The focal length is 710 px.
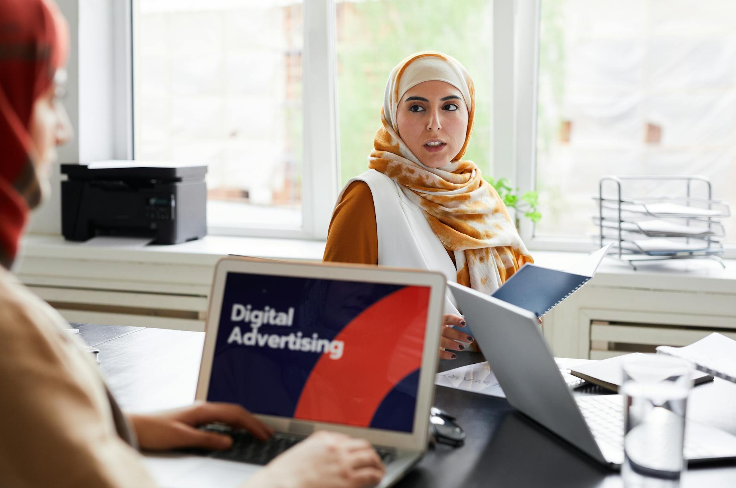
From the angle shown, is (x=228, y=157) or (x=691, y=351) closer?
(x=691, y=351)

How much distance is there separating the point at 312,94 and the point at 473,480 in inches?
95.8

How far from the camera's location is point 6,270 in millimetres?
627

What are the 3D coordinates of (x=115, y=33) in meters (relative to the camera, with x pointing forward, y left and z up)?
(3.32, 1.18, 0.99)

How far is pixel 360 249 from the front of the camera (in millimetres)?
1826

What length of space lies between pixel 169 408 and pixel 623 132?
7.52 feet

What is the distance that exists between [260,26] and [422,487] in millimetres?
2721

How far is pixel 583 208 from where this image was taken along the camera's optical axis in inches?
114

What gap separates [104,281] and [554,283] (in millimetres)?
2300

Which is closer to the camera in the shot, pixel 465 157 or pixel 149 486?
pixel 149 486

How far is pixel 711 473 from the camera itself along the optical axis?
0.88m

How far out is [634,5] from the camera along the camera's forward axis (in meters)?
2.73

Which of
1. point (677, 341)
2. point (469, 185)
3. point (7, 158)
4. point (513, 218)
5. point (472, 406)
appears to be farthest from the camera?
point (513, 218)

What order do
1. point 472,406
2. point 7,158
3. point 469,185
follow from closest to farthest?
point 7,158 < point 472,406 < point 469,185

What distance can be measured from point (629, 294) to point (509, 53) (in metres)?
1.08

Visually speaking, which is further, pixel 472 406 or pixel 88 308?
pixel 88 308

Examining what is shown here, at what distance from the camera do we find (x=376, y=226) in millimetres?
1849

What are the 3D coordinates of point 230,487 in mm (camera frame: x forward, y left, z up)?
(791, 153, -272)

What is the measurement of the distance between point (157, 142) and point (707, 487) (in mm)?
3021

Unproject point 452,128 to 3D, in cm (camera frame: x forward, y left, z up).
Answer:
(191, -23, 31)

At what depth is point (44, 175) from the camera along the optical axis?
0.65 m

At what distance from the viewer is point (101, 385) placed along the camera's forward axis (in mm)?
727

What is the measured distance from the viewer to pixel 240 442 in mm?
897
